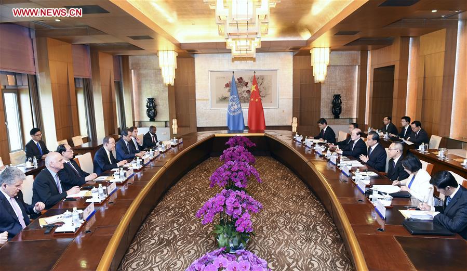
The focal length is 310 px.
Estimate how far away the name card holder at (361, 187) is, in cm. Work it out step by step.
Opposite edges: (356, 182), (365, 192)
True size ≈ 15.7 cm
Size in pixels = √((365 − 356)² + (192 − 182)²) = 13 px
Depth = focal length × true size / size in pixels = 310 × 15.7 / 13 = 374.4 cm
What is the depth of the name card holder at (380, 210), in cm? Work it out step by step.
Opposite edges: (374, 203), (385, 218)
True size ≈ 17.2 cm
Size in pixels = √((385 − 374)² + (218 − 203)²) = 19 px
Depth = focal length × true size / size in pixels = 310 × 17.2 / 19 = 280.6 cm
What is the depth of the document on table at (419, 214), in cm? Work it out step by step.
Opposite edges: (399, 210), (439, 213)
True size ≈ 36.3 cm
Size in pixels = √((439 − 399)² + (213 − 210)²) = 40 px
Depth = focal length × true size / size in pixels = 310 × 36.3 / 40 = 281.3 cm
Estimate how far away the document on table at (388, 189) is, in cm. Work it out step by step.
Opposite edges: (372, 188), (400, 189)
True size ≈ 32.3 cm
Size in pixels = √((400 − 372)² + (189 − 188)²) = 28 px
Depth = focal length × true size / size in pixels = 310 × 32.3 / 28 = 357.6 cm
